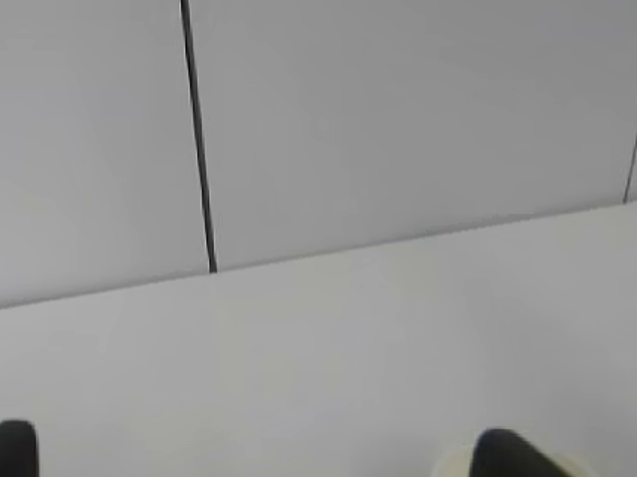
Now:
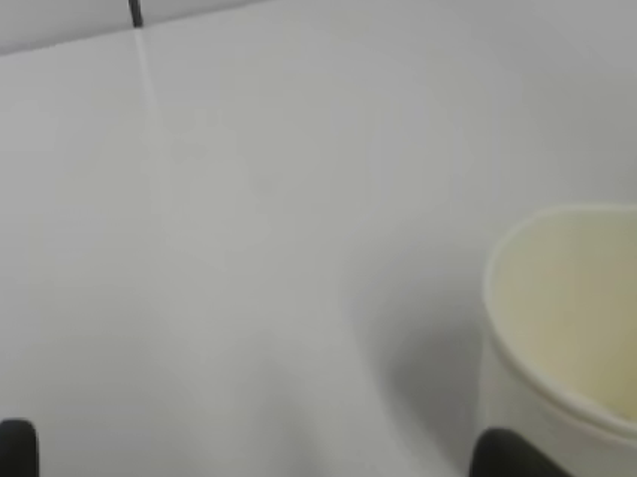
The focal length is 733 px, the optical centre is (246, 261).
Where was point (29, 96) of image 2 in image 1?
[134, 321]
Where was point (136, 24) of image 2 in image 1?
[212, 270]
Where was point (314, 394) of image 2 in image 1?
out of view
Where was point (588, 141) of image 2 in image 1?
[535, 376]
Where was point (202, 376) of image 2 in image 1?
out of view
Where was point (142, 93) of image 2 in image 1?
[215, 323]
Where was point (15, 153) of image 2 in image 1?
[125, 364]
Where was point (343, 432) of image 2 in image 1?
out of view
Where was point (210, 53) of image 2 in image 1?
[264, 294]
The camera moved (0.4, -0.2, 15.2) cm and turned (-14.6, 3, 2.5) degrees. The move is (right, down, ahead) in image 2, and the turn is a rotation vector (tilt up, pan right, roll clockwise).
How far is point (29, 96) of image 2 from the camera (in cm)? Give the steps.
In image 1: (134, 321)
Lens distortion: small
With the camera's turn undone = (134, 321) rotated by (14.6, -3, -2.5) degrees = (91, 138)
Parallax in x = 91 − 29 = 62 px
Pixels from centre = 91 − 246 = -155 px
Depth = (focal length × move right − pixels from centre × move ahead) ÷ parallax = (733 × 0.4 − (-155) × 15.2) ÷ 62 = (293.2 − (-2356)) ÷ 62 = 2649.2 ÷ 62 = 42.7 cm
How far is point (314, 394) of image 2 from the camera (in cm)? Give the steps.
In image 1: out of view, so can't triangulate
Estimated depth ≈ 26.3 cm
